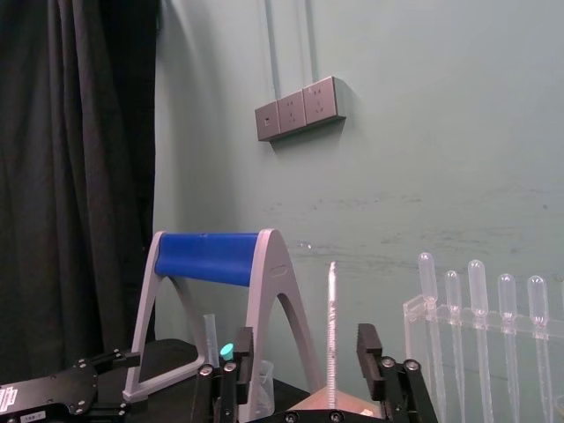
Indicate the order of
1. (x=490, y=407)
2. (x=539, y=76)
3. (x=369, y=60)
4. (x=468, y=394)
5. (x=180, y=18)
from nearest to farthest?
1. (x=490, y=407)
2. (x=539, y=76)
3. (x=468, y=394)
4. (x=369, y=60)
5. (x=180, y=18)

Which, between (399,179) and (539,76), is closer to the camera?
(539,76)

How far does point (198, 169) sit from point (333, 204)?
58.6 centimetres

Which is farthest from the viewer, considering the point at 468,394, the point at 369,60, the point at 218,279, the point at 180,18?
the point at 180,18

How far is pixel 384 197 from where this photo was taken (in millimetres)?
727

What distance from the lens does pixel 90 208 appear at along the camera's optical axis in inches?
36.01

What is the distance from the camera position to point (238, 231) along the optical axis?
3.560 feet

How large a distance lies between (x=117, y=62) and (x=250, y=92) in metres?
0.564

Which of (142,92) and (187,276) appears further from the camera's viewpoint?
(142,92)

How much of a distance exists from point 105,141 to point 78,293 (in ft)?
1.412

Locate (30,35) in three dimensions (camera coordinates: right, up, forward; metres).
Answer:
(-0.799, 0.570, 1.080)

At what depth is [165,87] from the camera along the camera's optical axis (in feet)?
4.349

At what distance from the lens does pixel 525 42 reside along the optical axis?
1.757ft

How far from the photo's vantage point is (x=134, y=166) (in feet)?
4.012

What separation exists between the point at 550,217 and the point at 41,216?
1246 mm

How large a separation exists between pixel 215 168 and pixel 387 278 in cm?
67.2

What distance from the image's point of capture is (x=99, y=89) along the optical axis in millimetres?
940

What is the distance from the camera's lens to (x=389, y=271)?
73.3cm

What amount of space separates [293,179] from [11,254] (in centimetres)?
86.2

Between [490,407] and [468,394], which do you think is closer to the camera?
[490,407]

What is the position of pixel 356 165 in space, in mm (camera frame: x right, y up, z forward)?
(157, 115, 769)

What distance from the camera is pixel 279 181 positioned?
0.942 meters

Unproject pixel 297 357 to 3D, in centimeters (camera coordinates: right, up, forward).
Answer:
(3.2, -37.8, 93.2)
